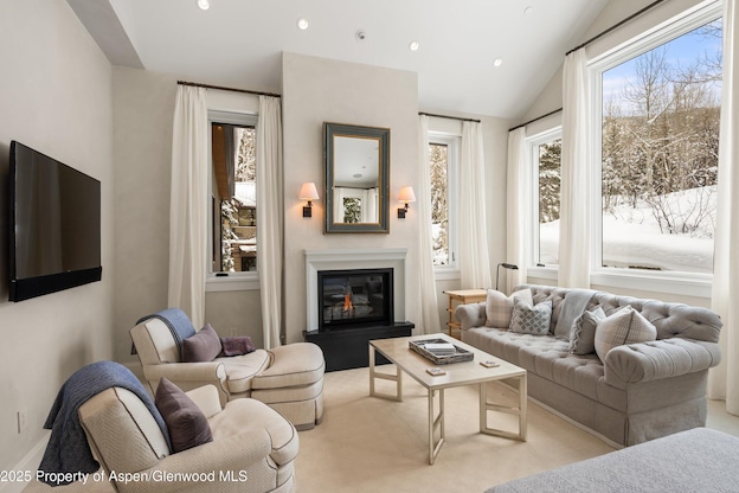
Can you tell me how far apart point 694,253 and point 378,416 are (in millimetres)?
3133

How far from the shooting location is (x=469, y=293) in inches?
186

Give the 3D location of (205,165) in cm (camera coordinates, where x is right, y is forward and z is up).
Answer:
(-177, 399, 87)

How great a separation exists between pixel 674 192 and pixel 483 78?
2.52 metres

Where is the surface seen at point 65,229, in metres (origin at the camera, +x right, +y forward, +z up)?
(-2.04, 2.47, 0.12)

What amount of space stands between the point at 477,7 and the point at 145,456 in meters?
4.67

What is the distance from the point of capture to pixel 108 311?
142 inches

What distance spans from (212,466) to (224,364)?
146 centimetres

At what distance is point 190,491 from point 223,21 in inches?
154

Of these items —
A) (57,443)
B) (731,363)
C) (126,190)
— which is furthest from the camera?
(126,190)

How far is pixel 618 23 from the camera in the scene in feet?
12.6

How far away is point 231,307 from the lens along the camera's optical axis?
13.7 ft

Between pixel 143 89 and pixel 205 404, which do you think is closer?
pixel 205 404

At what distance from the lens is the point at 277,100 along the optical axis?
4213 millimetres

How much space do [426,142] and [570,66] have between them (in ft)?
5.97

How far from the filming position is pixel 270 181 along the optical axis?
412 centimetres

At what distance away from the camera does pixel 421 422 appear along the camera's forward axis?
8.87ft

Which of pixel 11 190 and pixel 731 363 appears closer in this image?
pixel 11 190

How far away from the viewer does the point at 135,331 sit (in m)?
2.55

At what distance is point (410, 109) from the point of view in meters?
4.46

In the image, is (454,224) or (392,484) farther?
(454,224)

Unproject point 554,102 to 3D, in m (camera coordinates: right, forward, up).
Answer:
(2.43, 4.87, 1.88)

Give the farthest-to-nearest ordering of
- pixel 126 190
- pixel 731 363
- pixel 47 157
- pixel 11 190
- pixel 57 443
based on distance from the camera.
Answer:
pixel 126 190 > pixel 731 363 > pixel 47 157 > pixel 11 190 > pixel 57 443
